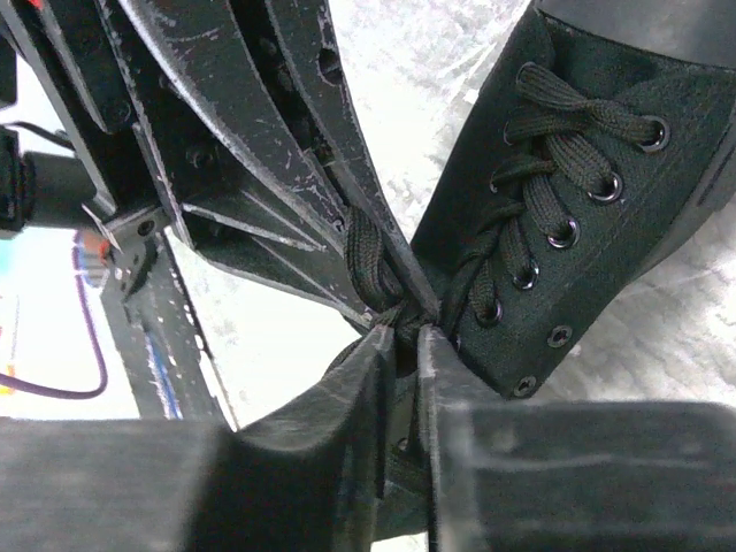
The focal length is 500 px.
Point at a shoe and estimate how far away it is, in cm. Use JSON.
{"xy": [631, 102], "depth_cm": 13.0}
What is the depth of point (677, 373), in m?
0.164
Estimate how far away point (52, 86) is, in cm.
11.9
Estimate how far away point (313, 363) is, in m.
0.281
